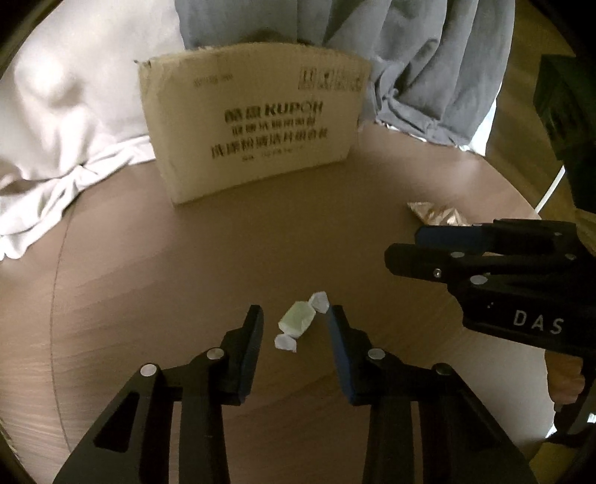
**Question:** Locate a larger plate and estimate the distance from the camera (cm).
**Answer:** Not in the image

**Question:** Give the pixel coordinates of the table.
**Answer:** (148, 261)

